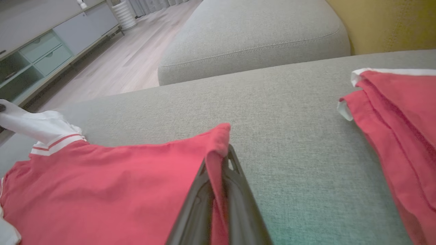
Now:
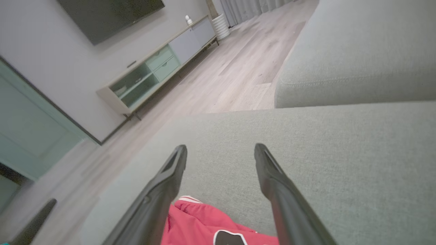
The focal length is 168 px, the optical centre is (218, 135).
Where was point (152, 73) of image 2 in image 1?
[31, 66]
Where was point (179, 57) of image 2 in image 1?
[70, 46]
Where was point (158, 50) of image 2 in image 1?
[37, 36]
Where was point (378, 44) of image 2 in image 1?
[232, 27]
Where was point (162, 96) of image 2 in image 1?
[51, 95]
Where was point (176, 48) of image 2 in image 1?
[65, 35]
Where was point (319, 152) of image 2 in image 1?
[154, 119]
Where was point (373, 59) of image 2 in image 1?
[227, 40]
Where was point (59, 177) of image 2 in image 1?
out of view
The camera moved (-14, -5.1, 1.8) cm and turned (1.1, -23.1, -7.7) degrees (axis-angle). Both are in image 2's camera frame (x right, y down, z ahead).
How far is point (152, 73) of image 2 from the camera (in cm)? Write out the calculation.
Same point in image 1: (31, 66)
Lens distortion: too large to triangulate
Estimated depth ≈ 206.2 cm
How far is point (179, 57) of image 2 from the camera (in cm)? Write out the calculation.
Same point in image 1: (70, 46)
Lens distortion: too large to triangulate
Estimated depth ≈ 231.5 cm
